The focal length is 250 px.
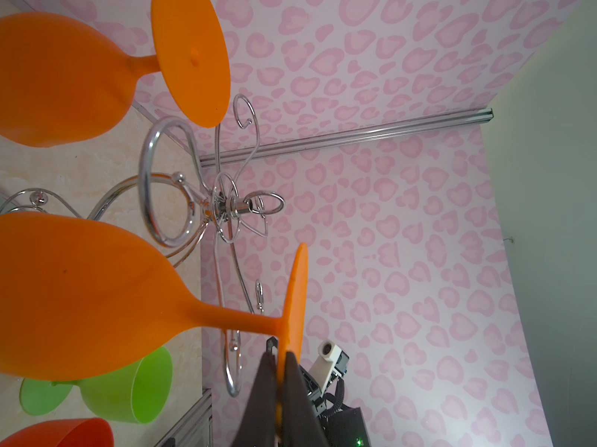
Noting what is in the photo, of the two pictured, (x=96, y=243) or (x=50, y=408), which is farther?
(x=50, y=408)

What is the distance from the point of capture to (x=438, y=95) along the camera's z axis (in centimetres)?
74.2

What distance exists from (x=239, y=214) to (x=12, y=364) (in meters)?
0.149

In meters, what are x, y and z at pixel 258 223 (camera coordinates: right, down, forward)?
(-0.147, 0.001, 0.870)

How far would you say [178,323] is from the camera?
4.64 inches

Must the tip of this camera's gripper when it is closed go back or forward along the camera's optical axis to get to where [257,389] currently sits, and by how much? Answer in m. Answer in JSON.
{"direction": "back", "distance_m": 0.021}

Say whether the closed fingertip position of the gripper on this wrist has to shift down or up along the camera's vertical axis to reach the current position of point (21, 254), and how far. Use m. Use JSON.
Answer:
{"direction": "up", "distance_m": 0.038}

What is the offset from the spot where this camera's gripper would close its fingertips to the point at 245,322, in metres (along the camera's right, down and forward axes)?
(-0.015, -0.010, 0.016)

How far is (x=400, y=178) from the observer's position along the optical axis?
2.785ft

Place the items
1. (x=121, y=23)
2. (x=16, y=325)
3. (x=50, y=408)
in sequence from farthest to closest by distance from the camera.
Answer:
(x=121, y=23) > (x=50, y=408) > (x=16, y=325)

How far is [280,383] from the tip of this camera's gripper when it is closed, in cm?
1.5

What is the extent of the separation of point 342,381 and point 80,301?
0.469m

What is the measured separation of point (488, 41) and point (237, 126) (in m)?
0.631

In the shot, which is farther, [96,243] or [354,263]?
[354,263]

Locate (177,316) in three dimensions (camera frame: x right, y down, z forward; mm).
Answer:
(-59, 42, 117)

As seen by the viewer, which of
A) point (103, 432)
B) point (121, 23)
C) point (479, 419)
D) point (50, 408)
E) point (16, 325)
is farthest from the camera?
point (479, 419)

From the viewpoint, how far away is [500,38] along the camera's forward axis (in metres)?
0.592

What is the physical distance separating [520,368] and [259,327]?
3.129 feet

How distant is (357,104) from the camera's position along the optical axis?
2.407 feet

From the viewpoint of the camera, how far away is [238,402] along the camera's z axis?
2.548ft

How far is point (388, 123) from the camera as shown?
2.761ft

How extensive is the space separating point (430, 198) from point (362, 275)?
0.313 metres

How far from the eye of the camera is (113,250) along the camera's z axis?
0.374 ft

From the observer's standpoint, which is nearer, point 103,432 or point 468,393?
point 103,432

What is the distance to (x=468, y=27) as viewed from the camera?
0.552 meters

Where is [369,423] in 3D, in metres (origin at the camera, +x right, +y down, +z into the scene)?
(0.205, 0.546, 0.752)

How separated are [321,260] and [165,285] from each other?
2.409 ft
